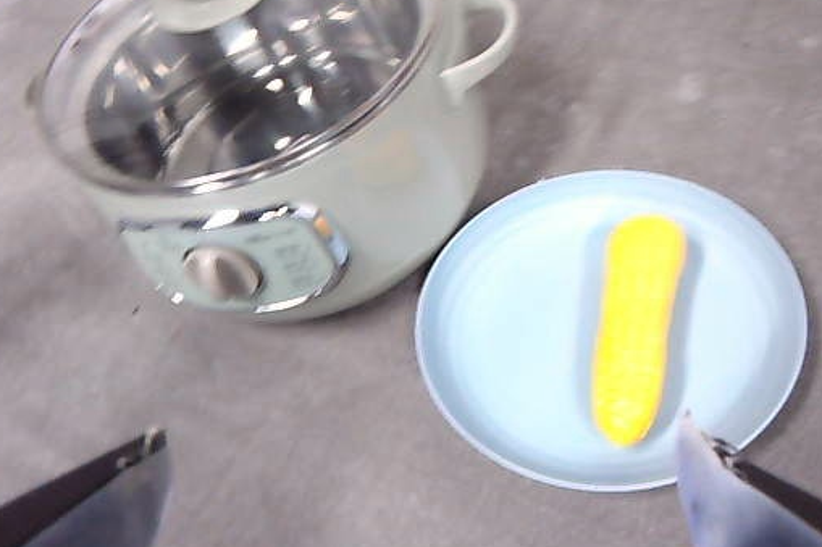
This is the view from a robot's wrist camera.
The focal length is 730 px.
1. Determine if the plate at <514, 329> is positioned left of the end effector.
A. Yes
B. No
B
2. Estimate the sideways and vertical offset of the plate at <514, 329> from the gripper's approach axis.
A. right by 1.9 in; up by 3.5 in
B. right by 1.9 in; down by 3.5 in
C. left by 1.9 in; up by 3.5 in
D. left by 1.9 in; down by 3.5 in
B
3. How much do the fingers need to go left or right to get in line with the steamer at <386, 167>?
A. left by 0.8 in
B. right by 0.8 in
A
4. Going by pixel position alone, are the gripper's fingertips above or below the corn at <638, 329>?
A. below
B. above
A
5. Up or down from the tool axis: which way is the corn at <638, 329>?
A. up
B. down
B
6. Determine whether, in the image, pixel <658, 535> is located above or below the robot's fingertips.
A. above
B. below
B
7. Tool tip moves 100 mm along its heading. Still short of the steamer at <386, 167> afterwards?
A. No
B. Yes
B
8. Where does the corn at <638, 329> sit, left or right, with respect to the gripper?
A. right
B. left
A
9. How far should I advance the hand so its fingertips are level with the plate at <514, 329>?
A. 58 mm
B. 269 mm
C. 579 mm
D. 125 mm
B
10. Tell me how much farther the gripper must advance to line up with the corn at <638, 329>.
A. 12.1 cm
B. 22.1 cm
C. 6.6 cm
B
